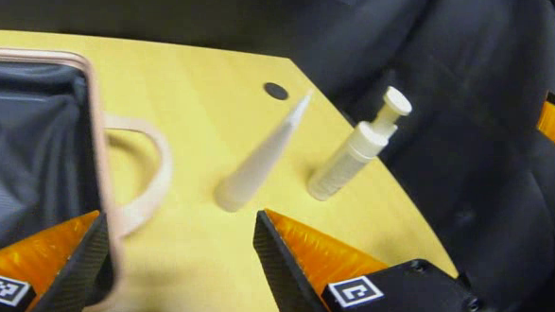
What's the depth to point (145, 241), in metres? 0.261 m
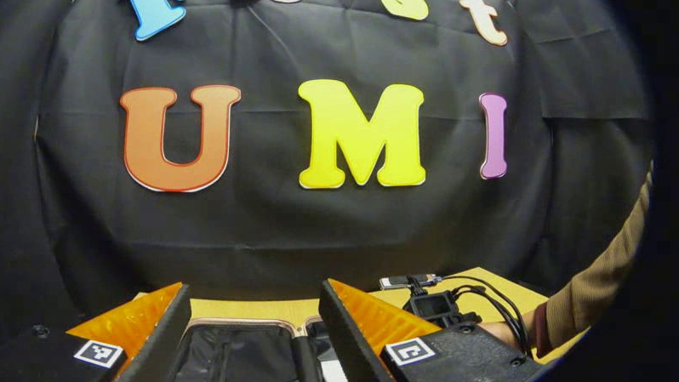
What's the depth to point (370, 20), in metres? 0.637 m
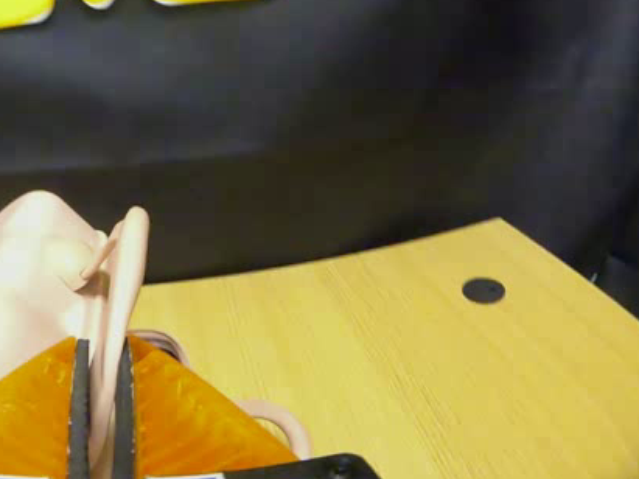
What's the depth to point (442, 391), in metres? 0.438 m
